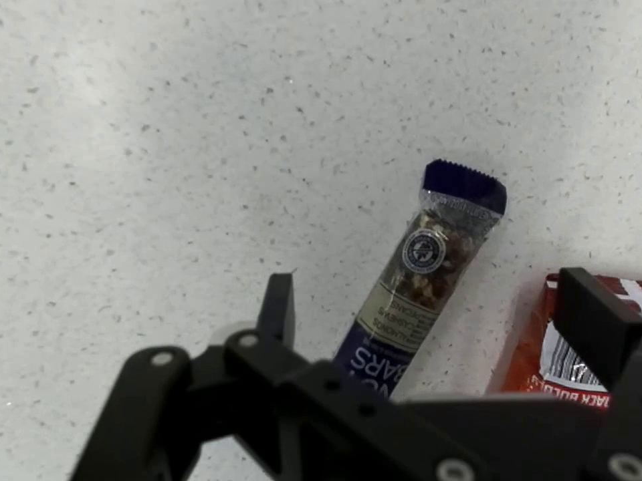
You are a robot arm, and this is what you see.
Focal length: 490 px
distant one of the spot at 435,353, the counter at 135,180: the spot at 435,353
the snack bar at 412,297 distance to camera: 22.4 centimetres
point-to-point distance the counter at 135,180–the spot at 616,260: 24.7 centimetres
